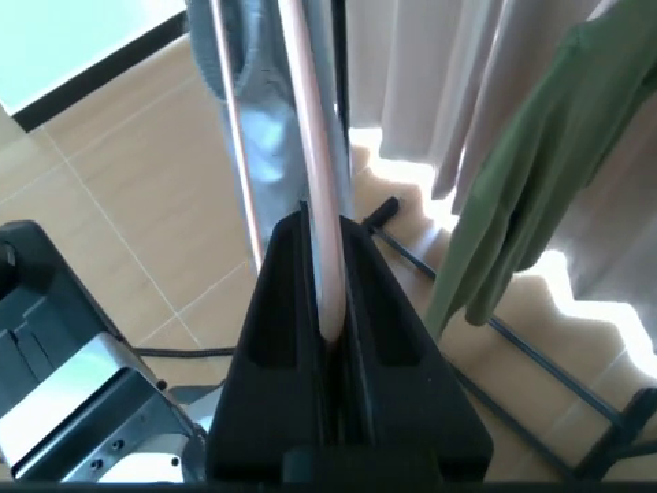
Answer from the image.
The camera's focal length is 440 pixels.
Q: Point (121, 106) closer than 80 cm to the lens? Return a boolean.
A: false
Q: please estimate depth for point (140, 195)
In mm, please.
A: 1409
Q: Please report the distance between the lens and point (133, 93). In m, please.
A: 1.610
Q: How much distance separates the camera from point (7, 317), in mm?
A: 442
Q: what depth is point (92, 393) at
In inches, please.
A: 15.4
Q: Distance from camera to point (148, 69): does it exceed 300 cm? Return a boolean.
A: false
